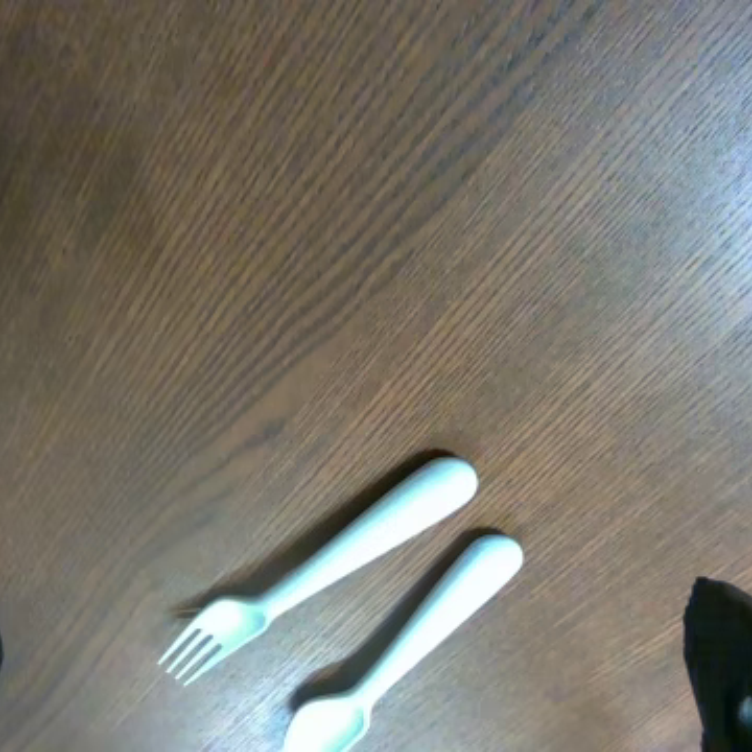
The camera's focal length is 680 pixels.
Give me the side offset to the white fork at (x=320, y=565), measured from the fingertips. No need to be exact. -> 2 millimeters to the left
Along the approach direction, how far must the gripper still advance to reach the white fork at (x=320, y=565)? No need to be exact. -> about 137 millimeters
